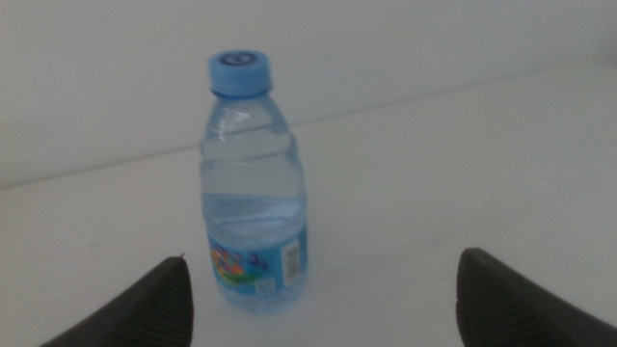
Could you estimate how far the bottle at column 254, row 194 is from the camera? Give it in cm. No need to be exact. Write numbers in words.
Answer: twenty-five centimetres
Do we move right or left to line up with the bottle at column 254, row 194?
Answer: left
